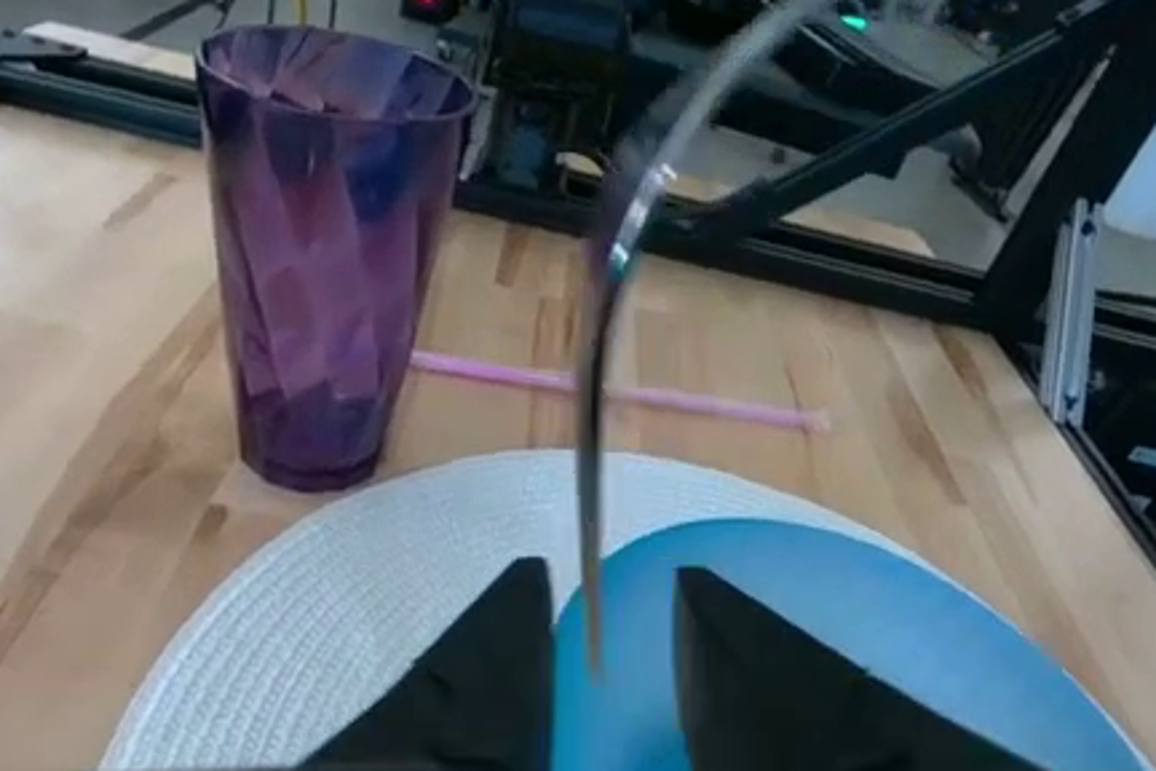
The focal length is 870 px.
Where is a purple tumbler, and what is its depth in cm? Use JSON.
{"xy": [325, 255], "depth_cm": 27.6}
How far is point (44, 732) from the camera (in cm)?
24.8
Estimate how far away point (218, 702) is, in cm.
26.6
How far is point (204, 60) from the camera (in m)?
0.266
